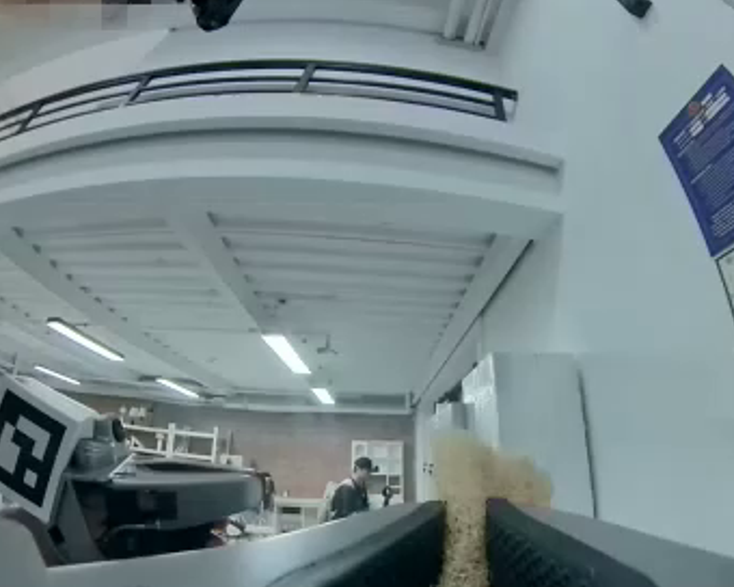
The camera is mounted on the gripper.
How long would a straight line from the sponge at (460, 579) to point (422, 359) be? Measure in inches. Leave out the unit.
160.5
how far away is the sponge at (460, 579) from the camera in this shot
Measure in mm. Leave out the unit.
80
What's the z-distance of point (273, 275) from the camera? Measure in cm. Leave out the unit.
261.4
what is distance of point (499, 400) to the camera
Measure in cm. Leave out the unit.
101.1
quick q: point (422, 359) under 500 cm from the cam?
Yep.
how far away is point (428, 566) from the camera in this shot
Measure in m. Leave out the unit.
0.083
